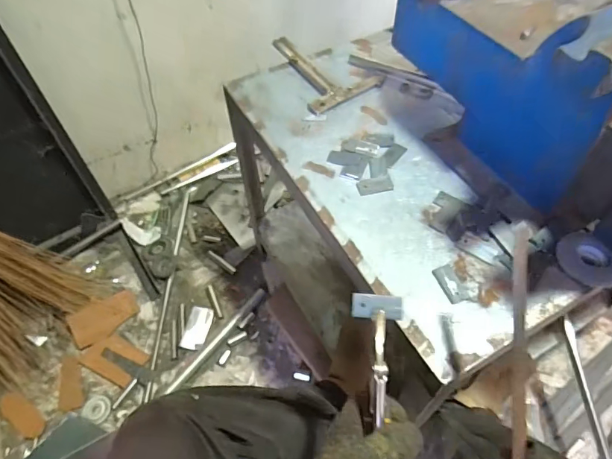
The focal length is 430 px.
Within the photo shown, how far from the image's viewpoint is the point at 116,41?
0.996 m

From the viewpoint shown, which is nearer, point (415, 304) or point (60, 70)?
point (415, 304)

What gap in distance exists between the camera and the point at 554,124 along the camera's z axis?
480mm

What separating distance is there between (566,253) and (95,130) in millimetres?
1103

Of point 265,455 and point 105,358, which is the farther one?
point 105,358

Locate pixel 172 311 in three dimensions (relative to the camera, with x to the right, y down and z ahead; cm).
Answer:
(-32.8, 20.3, 105.4)

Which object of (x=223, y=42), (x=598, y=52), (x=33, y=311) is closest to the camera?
(x=598, y=52)

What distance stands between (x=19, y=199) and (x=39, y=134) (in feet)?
0.585

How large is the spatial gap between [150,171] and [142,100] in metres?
0.233

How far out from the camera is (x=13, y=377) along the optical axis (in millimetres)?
942

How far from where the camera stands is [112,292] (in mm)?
1065

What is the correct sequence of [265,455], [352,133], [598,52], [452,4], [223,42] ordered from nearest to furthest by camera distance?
1. [598,52]
2. [265,455]
3. [452,4]
4. [352,133]
5. [223,42]

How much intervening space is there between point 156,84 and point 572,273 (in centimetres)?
99.9

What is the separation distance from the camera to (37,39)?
0.927 meters

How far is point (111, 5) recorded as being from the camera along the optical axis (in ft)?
3.073

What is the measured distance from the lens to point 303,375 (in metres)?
0.950

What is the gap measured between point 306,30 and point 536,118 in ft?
2.724

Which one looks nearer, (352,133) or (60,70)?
(352,133)

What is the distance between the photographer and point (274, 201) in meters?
1.231

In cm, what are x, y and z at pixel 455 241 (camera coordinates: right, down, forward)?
(19.1, 1.5, 54.2)

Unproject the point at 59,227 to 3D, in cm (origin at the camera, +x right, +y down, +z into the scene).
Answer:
(-64.2, -0.4, 111.8)

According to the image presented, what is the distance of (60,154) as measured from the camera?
101.2 centimetres

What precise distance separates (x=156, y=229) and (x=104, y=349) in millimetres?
347
